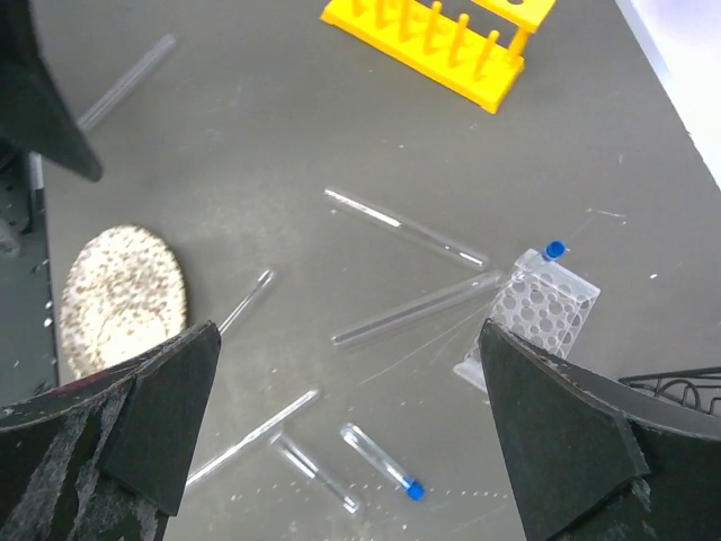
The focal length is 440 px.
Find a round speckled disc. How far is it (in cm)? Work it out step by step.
Pixel: (124, 295)
Edge pixels: (61, 318), (179, 268)
Apparent span = √((179 − 61)² + (318 − 268)²) = 128 px
Actual span ≈ 11.5 cm
Depth = focal length × actual span / apparent span = 440 × 11.5 / 128 = 39.5 cm
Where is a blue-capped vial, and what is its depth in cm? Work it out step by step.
Pixel: (379, 459)
Edge pixels: (343, 426), (422, 497)
Apparent span = √((422 − 343)² + (497 − 426)²) = 106 px
Actual span ≈ 8.9 cm
Depth = focal length × actual span / apparent span = 440 × 8.9 / 106 = 36.9 cm
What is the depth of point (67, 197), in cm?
45.0
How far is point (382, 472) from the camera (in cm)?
38.6
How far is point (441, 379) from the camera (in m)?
0.412
